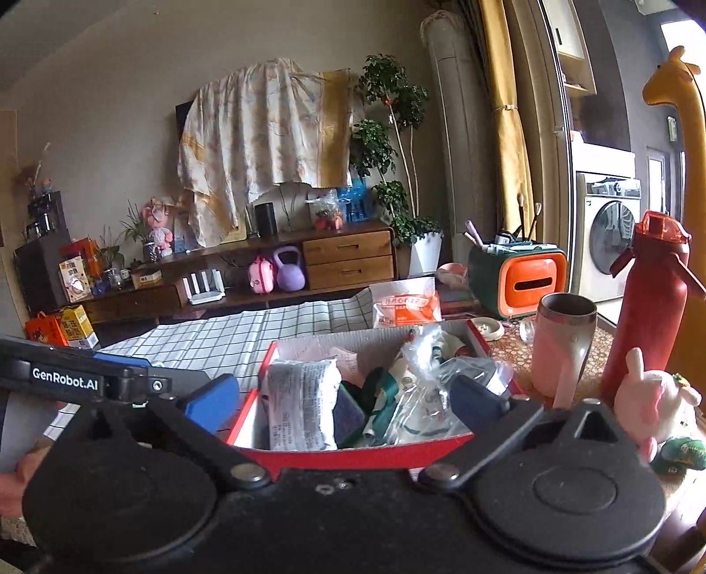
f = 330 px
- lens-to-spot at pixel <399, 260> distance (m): 1.94
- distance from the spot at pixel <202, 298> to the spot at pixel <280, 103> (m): 1.36
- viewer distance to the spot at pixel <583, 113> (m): 1.53
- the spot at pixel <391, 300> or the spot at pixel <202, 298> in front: spot at pixel <391, 300>
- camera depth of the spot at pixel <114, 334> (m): 2.02
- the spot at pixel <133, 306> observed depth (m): 1.92
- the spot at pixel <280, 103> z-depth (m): 1.76
